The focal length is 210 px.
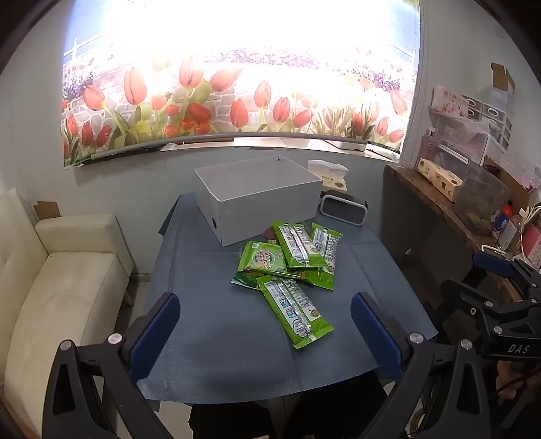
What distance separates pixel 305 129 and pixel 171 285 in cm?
66.0

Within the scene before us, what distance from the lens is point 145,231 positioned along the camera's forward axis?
2.767ft

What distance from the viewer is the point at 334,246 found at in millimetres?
444

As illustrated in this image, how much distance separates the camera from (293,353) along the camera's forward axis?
288 mm

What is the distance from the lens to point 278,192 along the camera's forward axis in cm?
46.2

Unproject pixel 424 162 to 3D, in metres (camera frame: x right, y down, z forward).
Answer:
(0.709, -0.319, 0.700)

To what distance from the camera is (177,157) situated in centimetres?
67.5

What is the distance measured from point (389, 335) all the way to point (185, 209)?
59.8 centimetres

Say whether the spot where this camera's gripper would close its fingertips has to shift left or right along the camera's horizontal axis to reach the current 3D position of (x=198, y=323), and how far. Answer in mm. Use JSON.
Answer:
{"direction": "left", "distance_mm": 116}

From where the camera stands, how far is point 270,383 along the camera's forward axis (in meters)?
0.247

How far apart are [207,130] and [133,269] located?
0.865 m

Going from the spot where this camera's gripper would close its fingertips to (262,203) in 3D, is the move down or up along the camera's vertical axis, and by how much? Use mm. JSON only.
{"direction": "up", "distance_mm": 100}

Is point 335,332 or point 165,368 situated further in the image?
point 335,332

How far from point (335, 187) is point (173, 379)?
0.618m

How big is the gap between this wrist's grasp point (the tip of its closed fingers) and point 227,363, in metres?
0.221

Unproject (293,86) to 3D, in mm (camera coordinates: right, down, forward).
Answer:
(88, -490, 566)

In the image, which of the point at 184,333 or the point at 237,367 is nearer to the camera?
the point at 237,367

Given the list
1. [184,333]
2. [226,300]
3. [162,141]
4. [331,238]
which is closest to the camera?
[184,333]

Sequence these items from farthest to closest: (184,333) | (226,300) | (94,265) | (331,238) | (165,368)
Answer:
1. (94,265)
2. (331,238)
3. (226,300)
4. (184,333)
5. (165,368)

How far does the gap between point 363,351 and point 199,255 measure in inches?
15.19

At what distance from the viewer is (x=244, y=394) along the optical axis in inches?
9.05

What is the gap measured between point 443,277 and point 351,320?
4.232 feet

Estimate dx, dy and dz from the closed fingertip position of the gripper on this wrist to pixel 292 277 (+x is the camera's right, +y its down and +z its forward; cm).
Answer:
(4.7, 4.9, 25.3)

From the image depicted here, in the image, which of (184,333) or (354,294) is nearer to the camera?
(184,333)

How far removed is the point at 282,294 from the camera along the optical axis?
355 millimetres

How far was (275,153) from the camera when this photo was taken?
0.723m

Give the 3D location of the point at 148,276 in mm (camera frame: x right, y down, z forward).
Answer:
(-667, 244, 1020)
